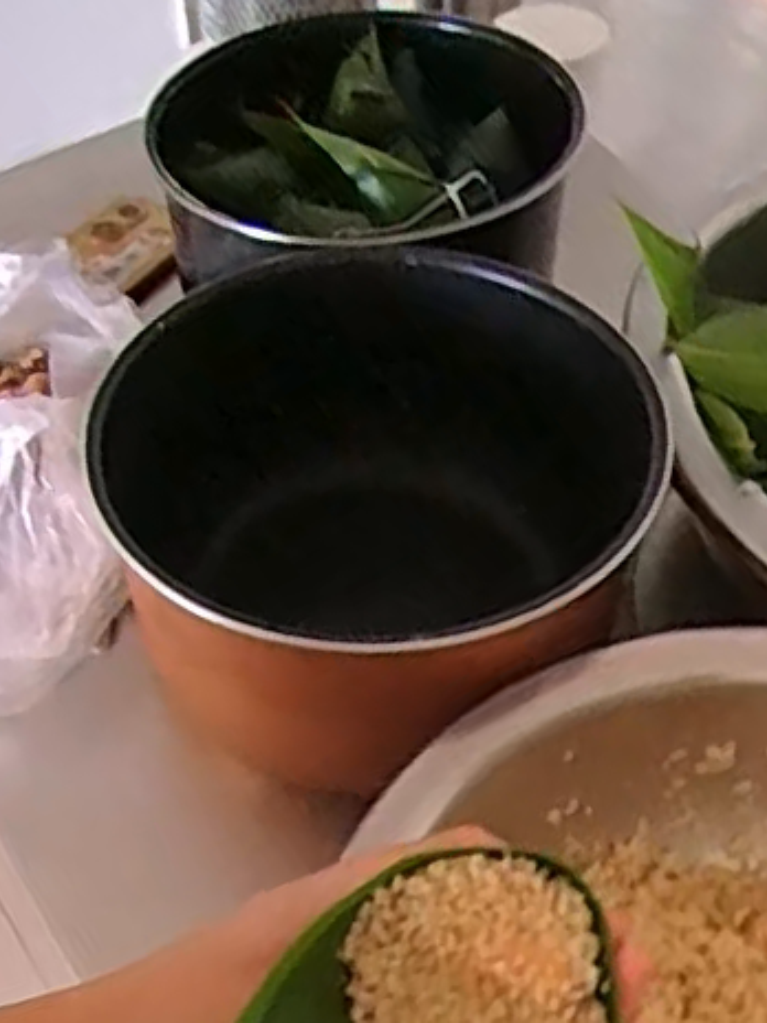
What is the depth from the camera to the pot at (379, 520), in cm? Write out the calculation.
Edge pixels: (85, 472), (670, 472)
Real span parallel to the image plane ≈ 26.8 cm
Span in the image = 670 - 85 = 585 px
Focal length ≈ 1230 px
Depth = focal length × real span / span in the image = 1230 × 26.8 / 585 = 56.3 cm
